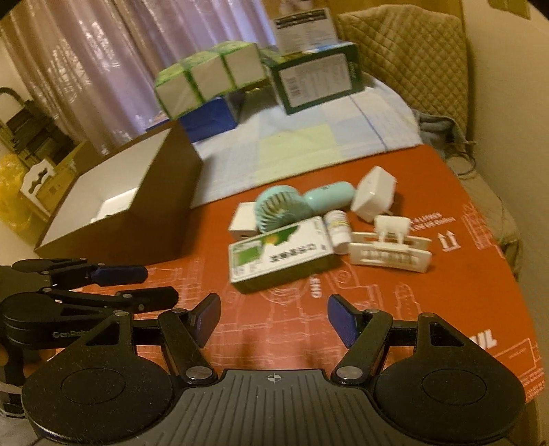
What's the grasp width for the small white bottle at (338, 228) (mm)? 23 millimetres.
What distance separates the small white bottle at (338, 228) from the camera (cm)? 26.1 centimetres.
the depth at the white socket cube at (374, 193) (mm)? 245 millimetres.
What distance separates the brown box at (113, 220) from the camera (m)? 0.273 metres.
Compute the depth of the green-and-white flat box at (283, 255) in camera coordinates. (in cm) 25.5 centimetres.
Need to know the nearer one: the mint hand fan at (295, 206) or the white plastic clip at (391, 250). The white plastic clip.
